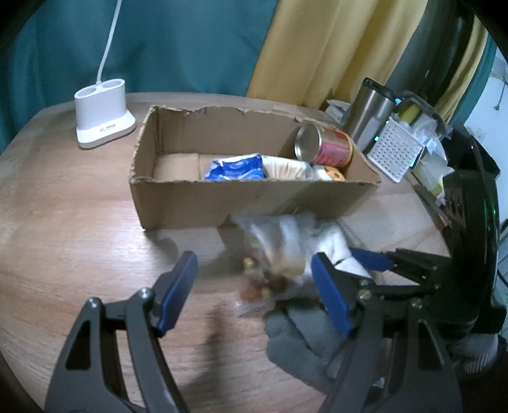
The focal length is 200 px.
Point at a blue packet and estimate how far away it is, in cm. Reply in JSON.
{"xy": [246, 166], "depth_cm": 19.8}
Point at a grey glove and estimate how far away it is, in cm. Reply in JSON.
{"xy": [304, 346], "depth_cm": 11.9}
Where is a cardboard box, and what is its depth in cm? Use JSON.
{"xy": [178, 141], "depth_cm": 21.6}
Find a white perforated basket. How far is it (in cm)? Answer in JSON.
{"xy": [396, 148], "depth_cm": 32.2}
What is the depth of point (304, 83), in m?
0.438
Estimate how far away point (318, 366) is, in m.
0.107
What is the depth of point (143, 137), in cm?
14.5
